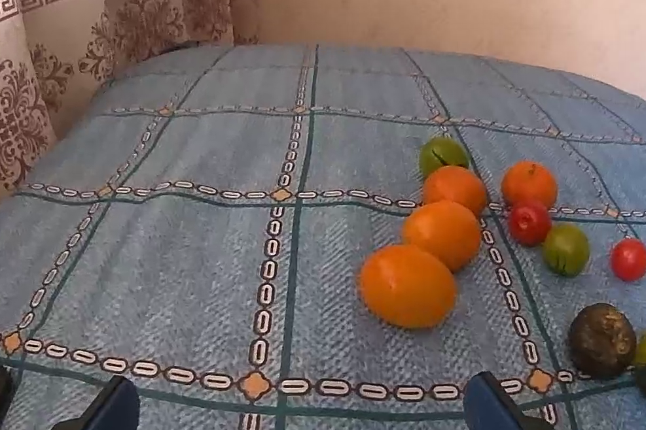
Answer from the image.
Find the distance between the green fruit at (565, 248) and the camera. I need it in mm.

189 mm

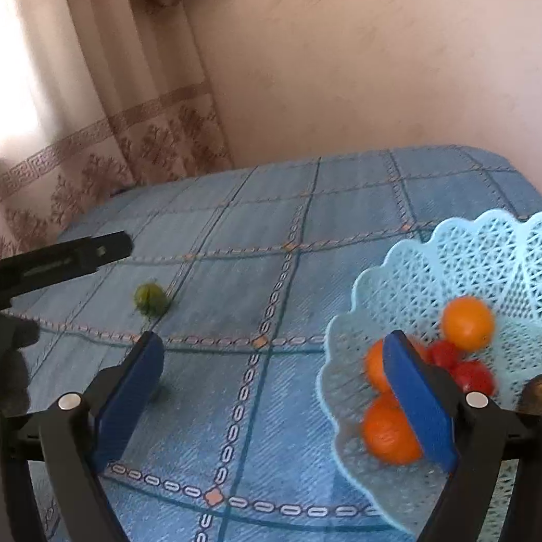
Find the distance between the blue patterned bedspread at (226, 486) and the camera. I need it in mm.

158 mm

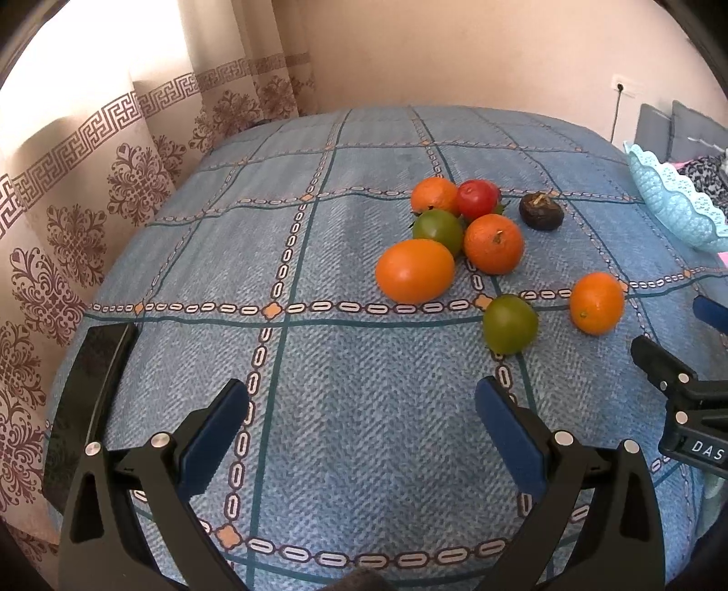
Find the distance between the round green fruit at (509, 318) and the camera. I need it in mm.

119 mm

